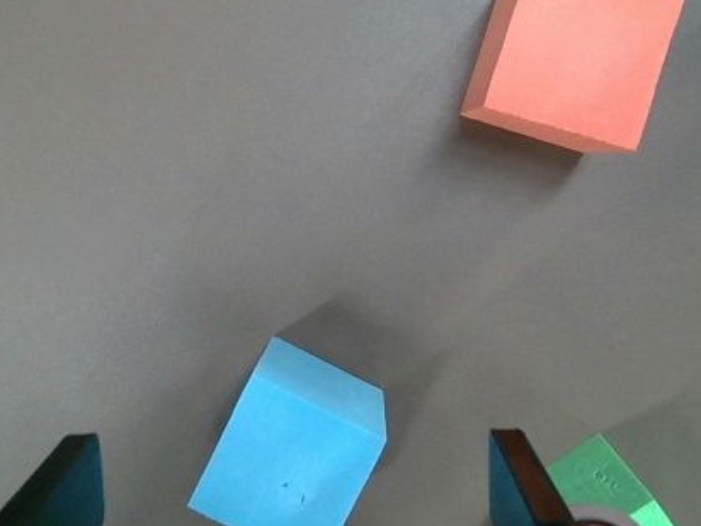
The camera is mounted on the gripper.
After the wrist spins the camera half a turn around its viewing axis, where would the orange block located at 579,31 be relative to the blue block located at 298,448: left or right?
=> Left.
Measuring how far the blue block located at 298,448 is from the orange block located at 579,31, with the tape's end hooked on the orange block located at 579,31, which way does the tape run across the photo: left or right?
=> Left.
